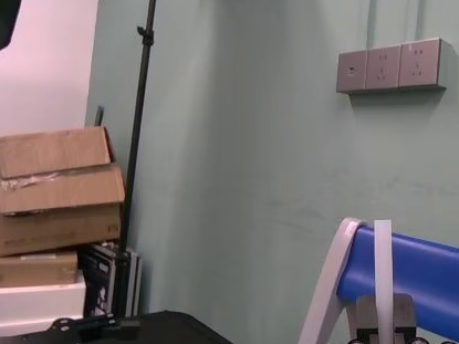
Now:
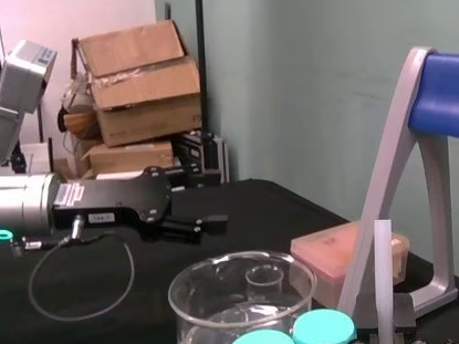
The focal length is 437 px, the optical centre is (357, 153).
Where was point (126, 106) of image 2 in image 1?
[33, 212]
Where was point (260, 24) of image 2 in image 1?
[196, 143]
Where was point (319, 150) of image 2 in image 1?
[242, 276]
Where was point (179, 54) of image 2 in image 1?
[105, 161]
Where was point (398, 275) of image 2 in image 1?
out of view
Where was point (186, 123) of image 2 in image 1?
[99, 233]
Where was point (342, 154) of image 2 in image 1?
[266, 282]
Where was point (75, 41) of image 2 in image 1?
out of view
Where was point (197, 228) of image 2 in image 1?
out of view
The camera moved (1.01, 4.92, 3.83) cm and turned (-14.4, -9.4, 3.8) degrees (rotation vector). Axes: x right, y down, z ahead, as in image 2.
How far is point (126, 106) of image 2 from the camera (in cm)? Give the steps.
In image 1: (33, 212)
Lens distortion: too large to triangulate
Depth ≈ 170.8 cm
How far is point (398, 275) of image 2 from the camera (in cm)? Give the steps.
In image 1: out of view, so can't triangulate
Depth ≈ 51.6 cm
